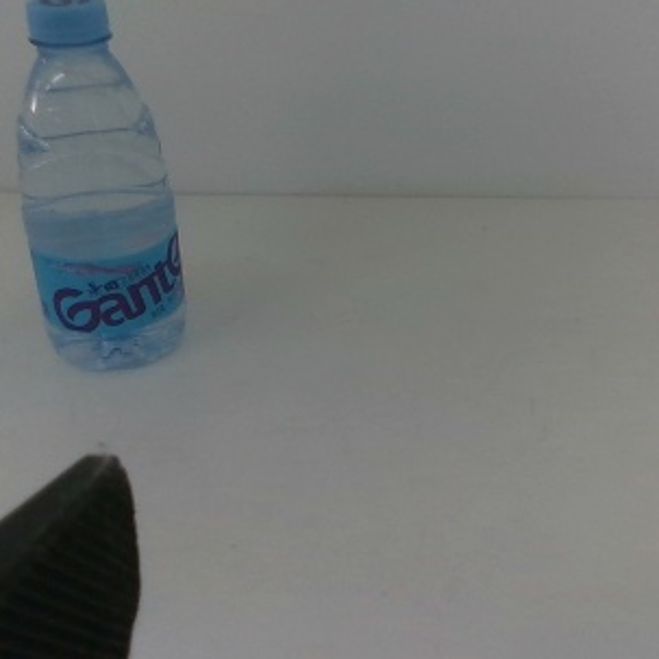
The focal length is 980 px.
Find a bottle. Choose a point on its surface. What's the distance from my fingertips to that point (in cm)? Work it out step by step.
Where the fingertips would meet: at (431, 537), depth ~ 11.9 cm
Bottle: at (92, 170), depth ~ 41.9 cm
Forward = object depth - fingertip depth = 41.9 - 11.9 = 30.0 cm
Right of the fingertips ~ -12.6 cm
Down from the fingertips ~ -7.5 cm
Straight-line distance = sqrt(forward**2 + right**2 + down**2) = sqrt(30.0**2 + (-12.6)**2 + (-7.5)**2) = 33.4 cm
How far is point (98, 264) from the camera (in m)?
0.432
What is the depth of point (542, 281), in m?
0.545
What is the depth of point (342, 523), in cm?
37.0
